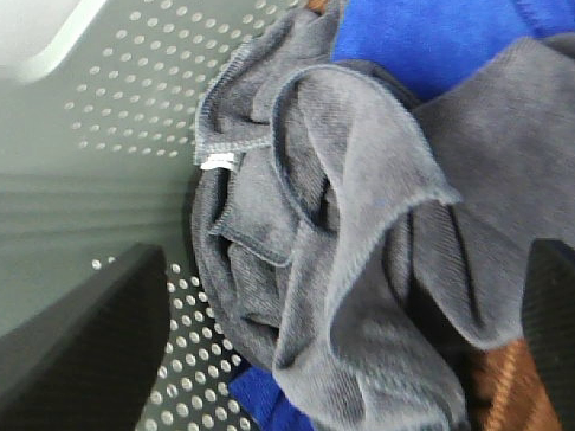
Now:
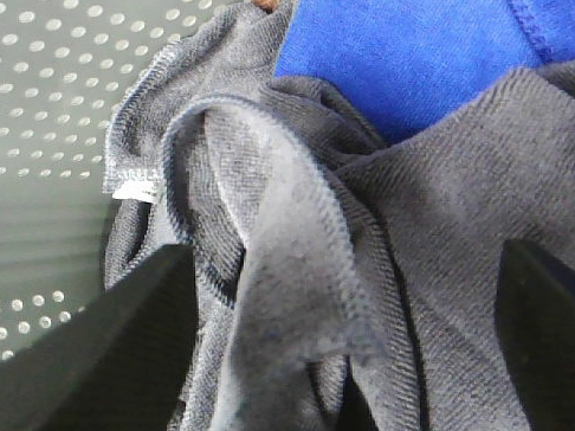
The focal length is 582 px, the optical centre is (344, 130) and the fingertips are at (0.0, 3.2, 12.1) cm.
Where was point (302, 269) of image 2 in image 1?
[395, 163]
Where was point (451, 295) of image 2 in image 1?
[486, 201]
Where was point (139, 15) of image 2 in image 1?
[225, 20]
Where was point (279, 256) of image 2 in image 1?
[375, 160]
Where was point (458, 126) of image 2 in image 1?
[484, 77]
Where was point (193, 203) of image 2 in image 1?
[289, 151]
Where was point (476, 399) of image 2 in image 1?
[508, 272]
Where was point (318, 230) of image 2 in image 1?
[403, 139]
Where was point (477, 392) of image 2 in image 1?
[509, 268]
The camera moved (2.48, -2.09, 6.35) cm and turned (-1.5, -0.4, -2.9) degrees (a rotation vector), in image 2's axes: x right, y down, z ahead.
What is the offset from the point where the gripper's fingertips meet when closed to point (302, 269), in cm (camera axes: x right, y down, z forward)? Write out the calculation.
Same point in image 1: (395, 163)
Lens distortion: small
Without the rotation = (395, 163) rotated by (1.5, 0.4, 2.9) degrees = (398, 150)
Shift in y = 150 − 269 = -119 px
Pixels from centre = 150 − 130 = 20 px
Depth = (focal length × move down − pixels from centre × move ahead) ÷ shift = (582 × (-2.09) − 20 × 6.35) ÷ (-119) = (-1216.38 − 127) ÷ (-119) = -1343.38 ÷ (-119) = 11.3 cm
Right of the camera = (x − centre x) × depth ÷ focal length = (302 − 344) × 11.3 ÷ 582 = -0.8 cm
Down from the camera = (y − centre y) × depth ÷ focal length = (269 − 130) × 11.3 ÷ 582 = 2.7 cm
Offset = (right, down, depth) − fingertips = (-0.8, 2.7, 11.3) − (0.0, 3.2, 12.1) = (-0.8, -0.5, -0.8) cm
Between the fingers? yes
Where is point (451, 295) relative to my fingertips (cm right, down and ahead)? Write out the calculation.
Same point in image 1: (486, 201)
Lens distortion: small
Without the rotation = (486, 201) rotated by (1.5, 0.4, 2.9) degrees = (486, 193)
Shift in y = 193 − 295 = -102 px
Pixels from centre = 193 − 130 = 63 px
Depth = (focal length × move down − pixels from centre × move ahead) ÷ shift = (582 × (-2.09) − 63 × 6.35) ÷ (-102) = (-1216.38 − 400.05) ÷ (-102) = -1616.43 ÷ (-102) = 15.8 cm
Right of the camera = (x − centre x) × depth ÷ focal length = (451 − 344) × 15.8 ÷ 582 = 2.9 cm
Down from the camera = (y − centre y) × depth ÷ focal length = (295 − 130) × 15.8 ÷ 582 = 4.5 cm
Offset = (right, down, depth) − fingertips = (2.9, 4.5, 15.8) − (0.0, 3.2, 12.1) = (2.9, 1.3, 3.7) cm
Between the fingers? no
